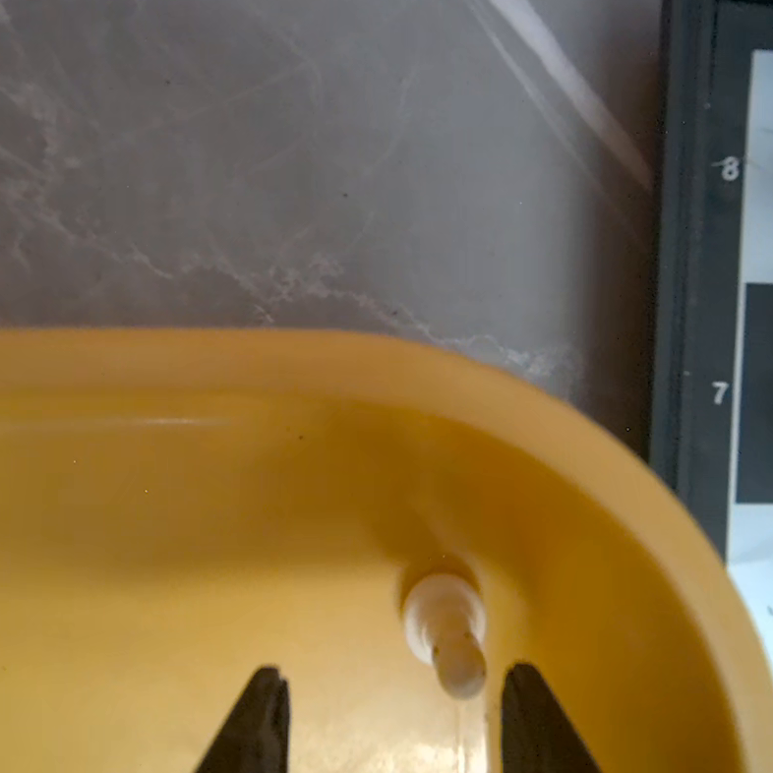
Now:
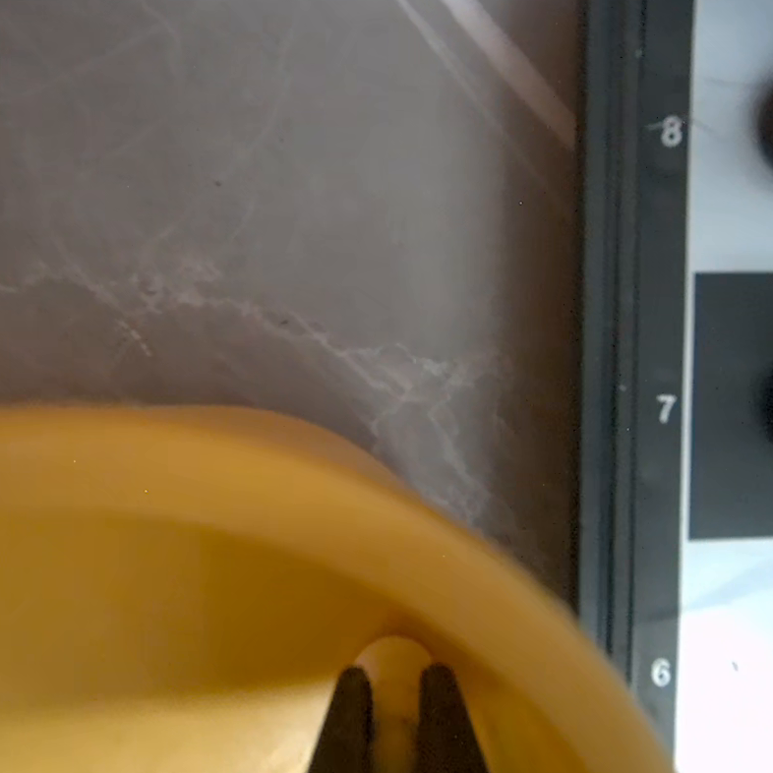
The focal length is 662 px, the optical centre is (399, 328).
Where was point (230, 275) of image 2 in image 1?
[352, 272]
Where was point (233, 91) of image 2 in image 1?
[362, 120]
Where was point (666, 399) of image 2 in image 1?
[720, 385]
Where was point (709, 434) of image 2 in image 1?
[754, 416]
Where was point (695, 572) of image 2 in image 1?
[740, 530]
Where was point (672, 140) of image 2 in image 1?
[730, 175]
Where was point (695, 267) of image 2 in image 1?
[746, 278]
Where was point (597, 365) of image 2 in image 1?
[666, 354]
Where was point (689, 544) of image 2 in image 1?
[736, 506]
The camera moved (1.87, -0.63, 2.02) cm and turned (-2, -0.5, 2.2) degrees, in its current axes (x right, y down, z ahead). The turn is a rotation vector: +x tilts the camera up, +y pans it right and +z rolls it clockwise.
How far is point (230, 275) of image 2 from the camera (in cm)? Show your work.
In image 1: (352, 272)
Lens distortion: small
Corrected for the turn = (352, 272) rotated by (2, 0.5, -2.2) degrees = (355, 250)
Shift in x = 355 − 230 = 125 px
Pixels from centre = 355 − 399 = -44 px
Depth = (focal length × move right − pixels from centre × move ahead) / shift = (662 × 1.87 − (-44) × 2.02) / 125 = (1237.94 − (-88.88)) / 125 = 1326.82 / 125 = 10.6 cm
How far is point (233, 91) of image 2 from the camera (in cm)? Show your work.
In image 1: (362, 120)
Lens distortion: small, but non-square pixels can throw off triangulation
Estimated depth ≈ 10.4 cm
